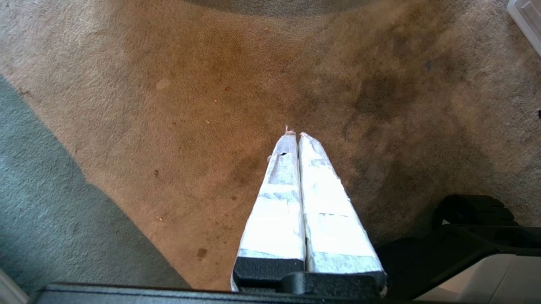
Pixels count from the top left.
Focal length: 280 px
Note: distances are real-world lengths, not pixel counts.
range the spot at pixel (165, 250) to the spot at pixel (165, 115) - 27.9 centimeters.
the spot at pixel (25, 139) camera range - 54.1 centimeters.
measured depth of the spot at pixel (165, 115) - 52.4 centimeters.
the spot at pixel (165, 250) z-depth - 57.0 centimeters.
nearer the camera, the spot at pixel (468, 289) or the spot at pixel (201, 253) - The spot at pixel (468, 289).
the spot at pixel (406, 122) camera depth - 51.3 centimeters.
